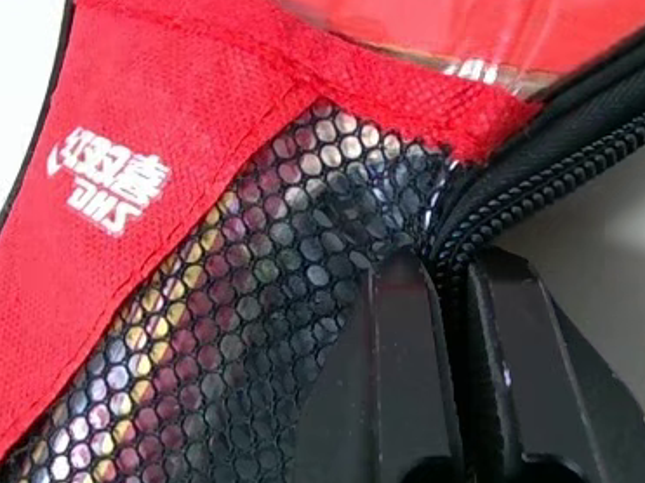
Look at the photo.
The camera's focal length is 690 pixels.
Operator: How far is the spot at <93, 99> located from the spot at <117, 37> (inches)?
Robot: 0.5 in
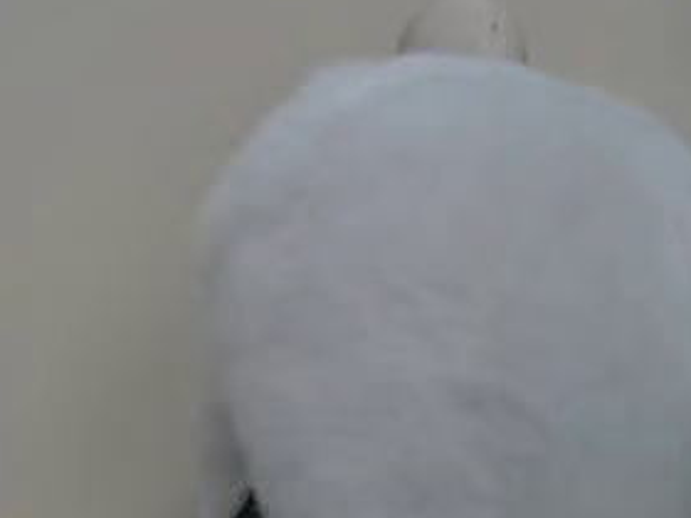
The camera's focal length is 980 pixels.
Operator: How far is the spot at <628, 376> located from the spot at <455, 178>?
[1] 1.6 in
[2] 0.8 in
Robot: 2
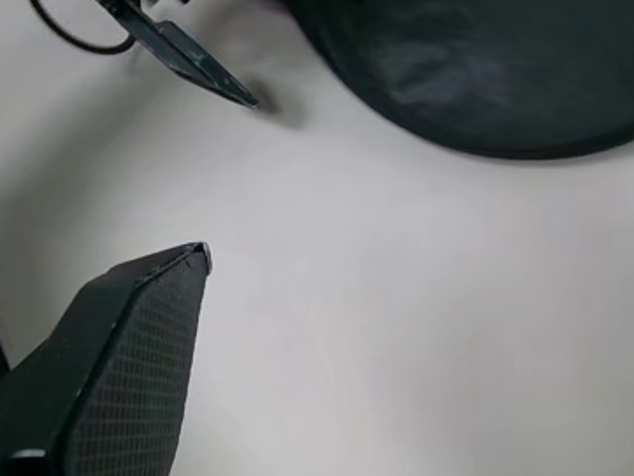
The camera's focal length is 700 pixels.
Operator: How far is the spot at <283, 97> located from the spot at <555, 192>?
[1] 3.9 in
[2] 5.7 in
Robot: 2
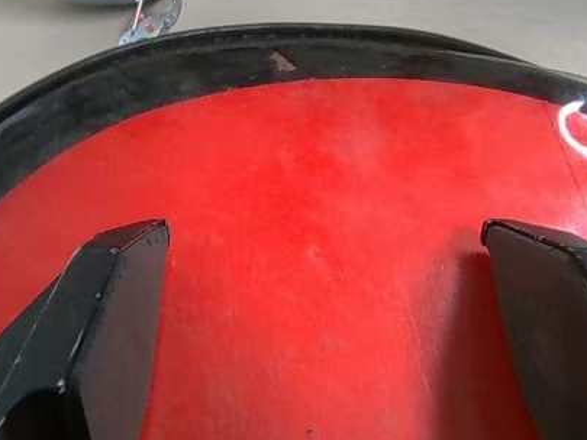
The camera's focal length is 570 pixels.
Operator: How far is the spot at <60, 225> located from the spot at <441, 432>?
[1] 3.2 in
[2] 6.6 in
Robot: 1
